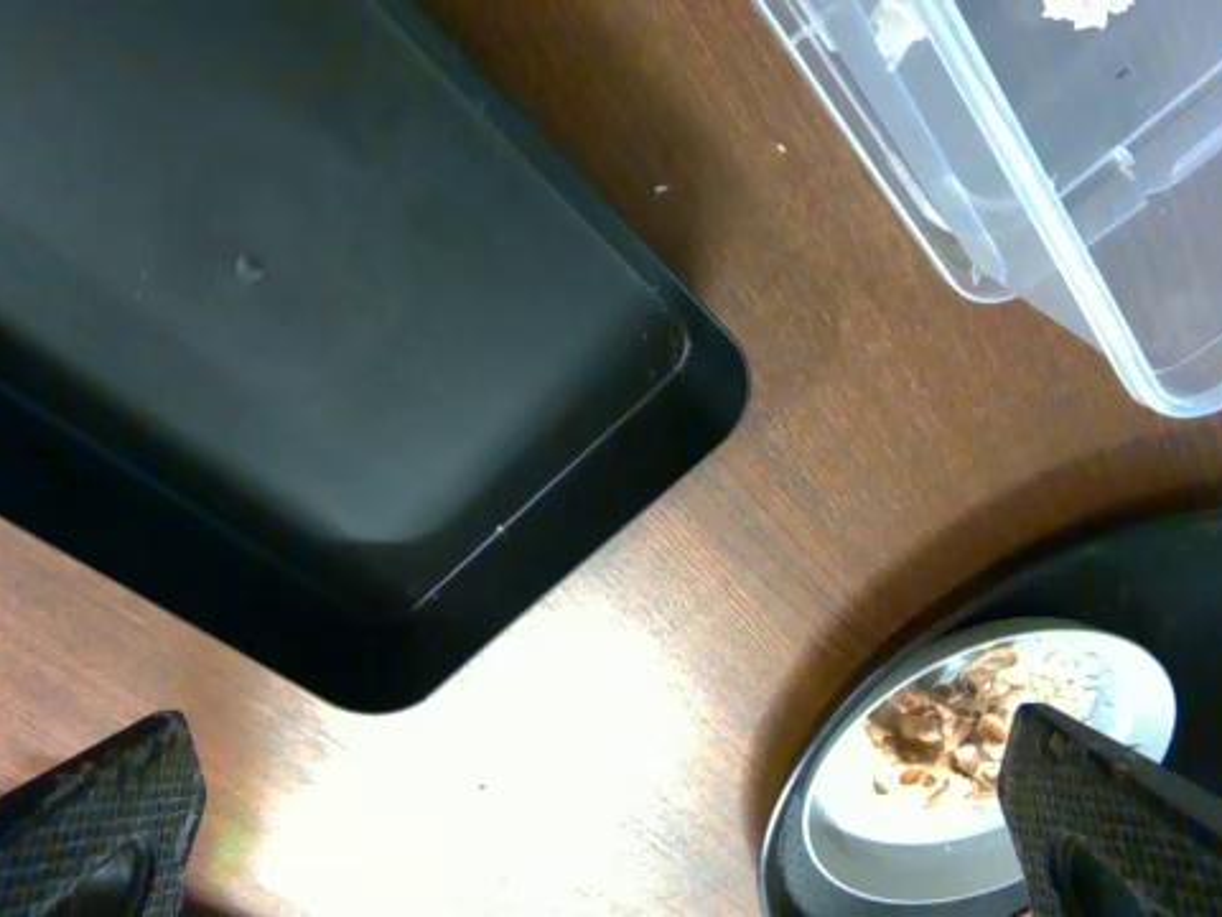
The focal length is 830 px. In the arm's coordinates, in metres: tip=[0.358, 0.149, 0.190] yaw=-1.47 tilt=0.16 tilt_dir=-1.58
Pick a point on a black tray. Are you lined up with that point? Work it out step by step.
Black tray: at (230, 301)
Where the gripper would land: (515, 293)
Gap right in the picture ≈ -0.088 m
Gap up in the picture ≈ 0.001 m
Picture right, in the arm's axes = (cos(yaw), sin(yaw)) = (cos(-1.47), sin(-1.47)) = (0.101, -0.995)
Picture up, in the arm's axes = (-sin(yaw), cos(yaw)) = (0.995, 0.101)
Move = gap right × picture right + gap up × picture up = -0.088 × (0.101, -0.995) + 0.001 × (0.995, 0.101) = (-0.008, 0.088) m
New position = tip + move = (0.358, 0.149) + (-0.008, 0.088) = (0.350, 0.237) m
Distance to move = √((-0.008)² + 0.088²) = 0.088 m
Lined up (within 0.02 m)? 0.088 ≥ 0.02, so no
